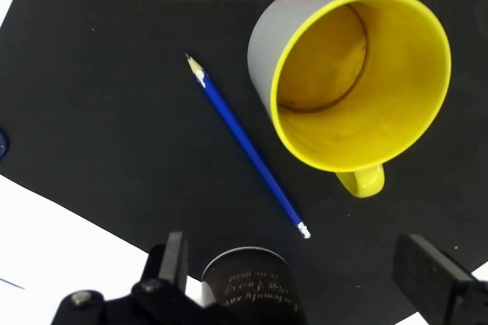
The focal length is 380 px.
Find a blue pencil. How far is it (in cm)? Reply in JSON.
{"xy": [201, 75], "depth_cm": 25.6}
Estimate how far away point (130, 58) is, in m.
0.26
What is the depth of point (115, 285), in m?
0.36
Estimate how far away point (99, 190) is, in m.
0.30
